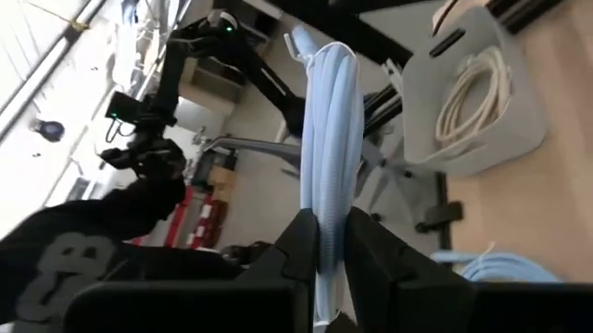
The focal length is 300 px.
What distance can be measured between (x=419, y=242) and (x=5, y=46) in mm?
3506

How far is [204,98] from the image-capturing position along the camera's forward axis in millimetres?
6108

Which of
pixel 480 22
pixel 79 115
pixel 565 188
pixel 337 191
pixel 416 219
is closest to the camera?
pixel 337 191

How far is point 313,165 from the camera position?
99mm

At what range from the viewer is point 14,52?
8.461ft

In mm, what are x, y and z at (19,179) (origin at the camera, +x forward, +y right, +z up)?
(3411, -3210, -132)

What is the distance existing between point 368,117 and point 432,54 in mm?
228

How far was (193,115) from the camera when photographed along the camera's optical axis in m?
6.06

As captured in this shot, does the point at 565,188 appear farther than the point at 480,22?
No

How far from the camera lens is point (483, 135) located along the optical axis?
1.024 ft

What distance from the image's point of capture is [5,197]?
3.31 meters

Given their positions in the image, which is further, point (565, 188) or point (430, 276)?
point (565, 188)

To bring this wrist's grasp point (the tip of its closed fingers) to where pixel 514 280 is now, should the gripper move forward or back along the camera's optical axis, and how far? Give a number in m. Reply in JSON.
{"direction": "forward", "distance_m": 0.188}

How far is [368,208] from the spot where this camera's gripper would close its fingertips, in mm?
1874

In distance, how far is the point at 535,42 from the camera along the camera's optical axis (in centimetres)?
37.6

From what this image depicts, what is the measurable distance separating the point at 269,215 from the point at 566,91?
10.980 feet

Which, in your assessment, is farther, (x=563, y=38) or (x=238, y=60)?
(x=238, y=60)

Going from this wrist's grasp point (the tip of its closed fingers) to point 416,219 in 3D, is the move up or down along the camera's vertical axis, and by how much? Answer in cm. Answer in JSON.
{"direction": "down", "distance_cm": 24.8}

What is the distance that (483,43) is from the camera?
39.7 centimetres

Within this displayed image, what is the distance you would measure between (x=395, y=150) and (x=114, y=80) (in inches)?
168.27

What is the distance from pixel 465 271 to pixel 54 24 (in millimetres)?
3886

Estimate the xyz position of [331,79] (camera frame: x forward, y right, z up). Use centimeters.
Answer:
(9.8, 1.1, 2.9)

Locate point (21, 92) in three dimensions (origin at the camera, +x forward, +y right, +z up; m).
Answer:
(2.588, -2.417, 0.662)

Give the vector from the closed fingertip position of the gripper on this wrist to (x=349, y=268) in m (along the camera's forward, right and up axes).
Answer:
(-0.017, 0.005, -0.012)

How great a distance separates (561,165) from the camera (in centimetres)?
30.3

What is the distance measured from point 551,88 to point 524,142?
0.259 ft

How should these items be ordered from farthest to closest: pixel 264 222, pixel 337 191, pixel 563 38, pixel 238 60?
pixel 264 222
pixel 238 60
pixel 563 38
pixel 337 191
